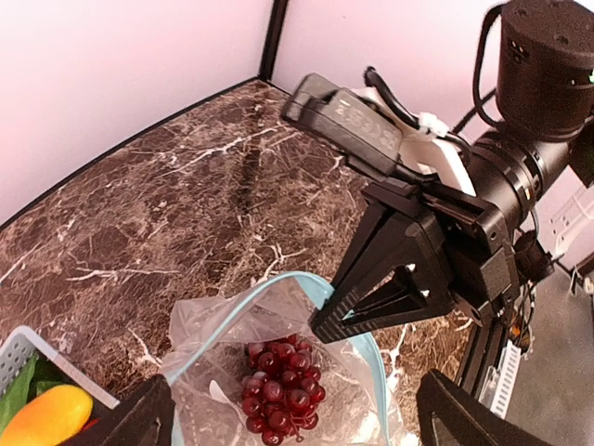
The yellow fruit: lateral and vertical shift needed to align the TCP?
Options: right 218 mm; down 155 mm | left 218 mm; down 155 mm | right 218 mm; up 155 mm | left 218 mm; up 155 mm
left 218 mm; down 155 mm
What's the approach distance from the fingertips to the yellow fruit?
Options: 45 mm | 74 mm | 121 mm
45 mm
